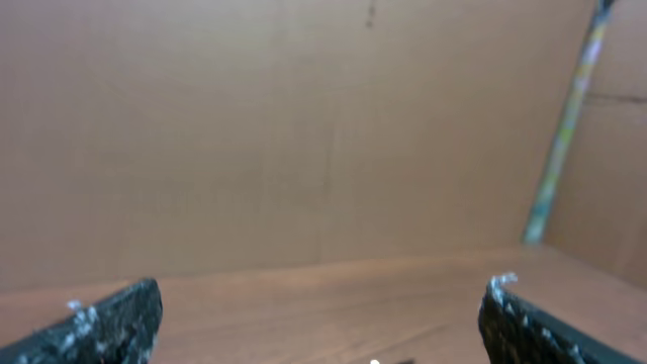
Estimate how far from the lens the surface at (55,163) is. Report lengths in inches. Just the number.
20.4
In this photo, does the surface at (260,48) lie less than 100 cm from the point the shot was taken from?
yes
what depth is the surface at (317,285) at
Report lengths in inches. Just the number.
25.7
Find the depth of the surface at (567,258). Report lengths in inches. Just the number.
36.0
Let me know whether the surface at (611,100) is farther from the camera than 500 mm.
yes
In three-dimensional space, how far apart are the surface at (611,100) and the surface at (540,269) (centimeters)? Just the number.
48.0
